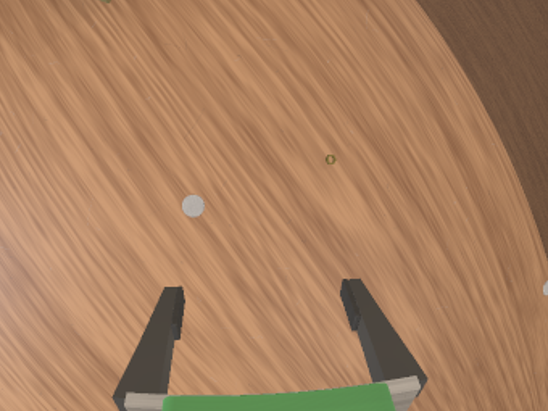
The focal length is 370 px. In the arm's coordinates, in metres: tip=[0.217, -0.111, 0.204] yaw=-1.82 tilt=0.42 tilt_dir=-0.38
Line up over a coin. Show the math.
Coin: at (192, 205)
Spot straight below the gripper: (237, 228)
Gap right in the image ≈ -0.044 m
Gap up in the image ≈ 0.025 m
Image right, in the arm's axes = (cos(yaw), sin(yaw)) = (cos(-1.82), sin(-1.82)) = (-0.247, -0.969)
Image up, in the arm's axes = (-sin(yaw), cos(yaw)) = (0.969, -0.247)
Move = gap right · image right + gap up · image up = -0.044 · (-0.247, -0.969) + 0.025 · (0.969, -0.247) = (0.035, 0.036) m
Target = tip + move = (0.217, -0.111) + (0.035, 0.036) = (0.252, -0.075) m
Length of the move = √(0.035² + 0.036²) = 0.050 m
Lined up to begin with (within 0.02 m)? 0.050 ≥ 0.02, so no
